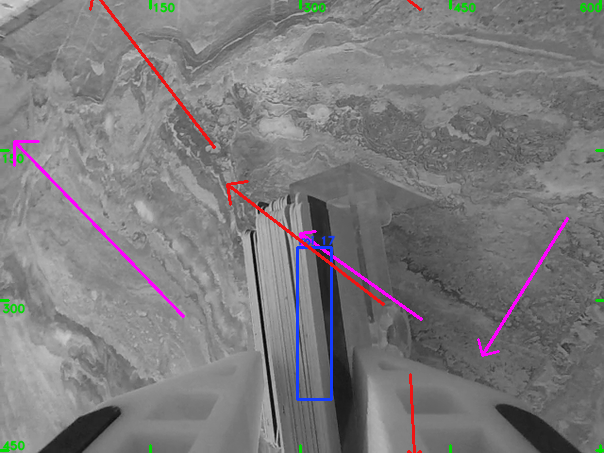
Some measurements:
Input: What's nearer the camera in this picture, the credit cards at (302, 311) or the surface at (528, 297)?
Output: credit cards at (302, 311)
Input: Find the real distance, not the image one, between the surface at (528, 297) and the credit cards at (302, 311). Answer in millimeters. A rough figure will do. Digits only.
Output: 123
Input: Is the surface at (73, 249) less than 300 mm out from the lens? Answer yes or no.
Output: No
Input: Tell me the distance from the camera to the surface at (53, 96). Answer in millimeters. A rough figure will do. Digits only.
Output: 442
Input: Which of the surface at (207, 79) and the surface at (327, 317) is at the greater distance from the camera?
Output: surface at (207, 79)
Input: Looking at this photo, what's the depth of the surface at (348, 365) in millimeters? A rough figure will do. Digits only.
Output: 94
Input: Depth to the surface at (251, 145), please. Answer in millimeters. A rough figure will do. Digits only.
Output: 258
